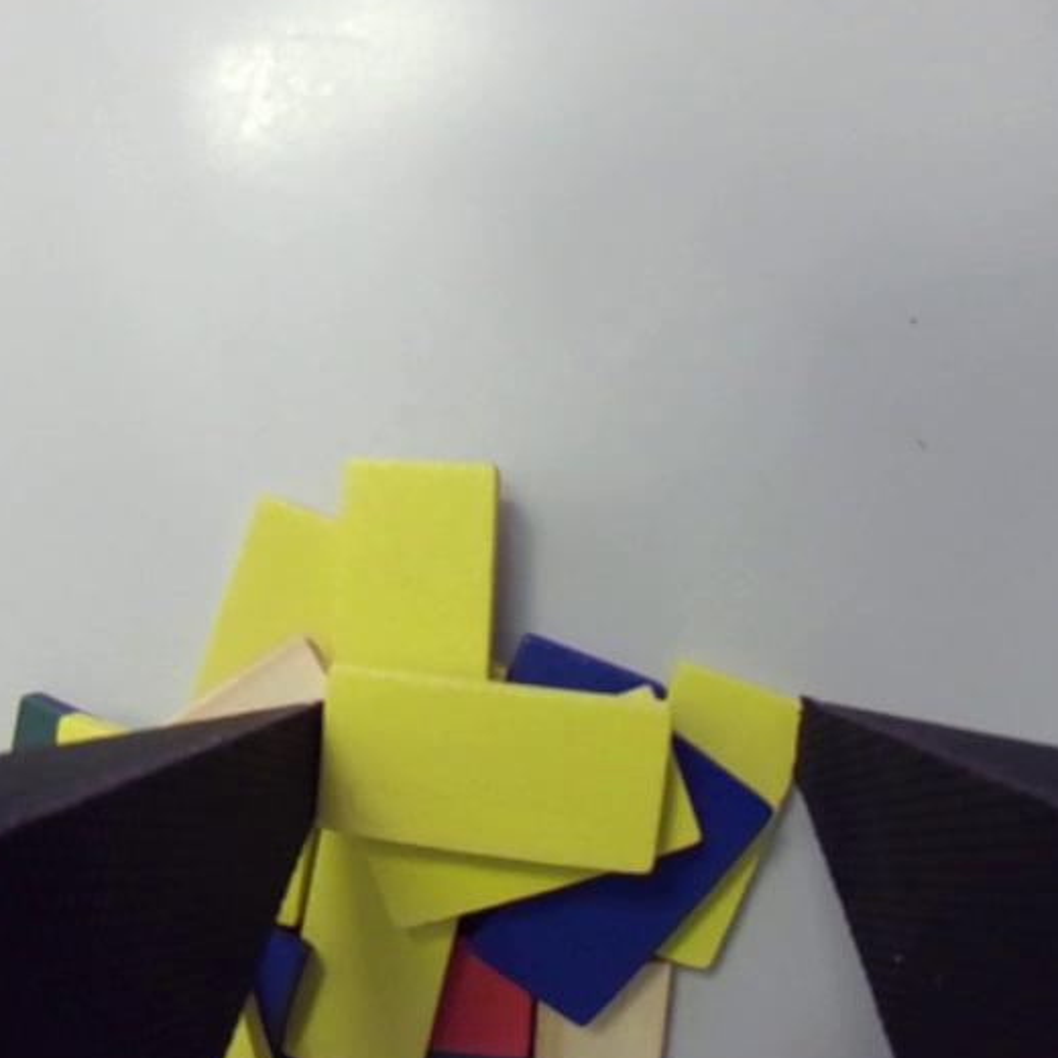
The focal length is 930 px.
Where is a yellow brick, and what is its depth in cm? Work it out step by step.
Location: (420, 507)
Edges: (334, 561), (493, 572)
Span in pixels = sqrt((493 - 334)**2 + (572 - 561)**2) = 159 px
True span ~ 2.1 cm
Distance from the camera = focal length * true span / span in pixels = 930 * 2.1 / 159 = 12.3 cm
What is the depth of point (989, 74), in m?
0.137
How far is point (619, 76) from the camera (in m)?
0.138
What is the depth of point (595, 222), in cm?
13.6
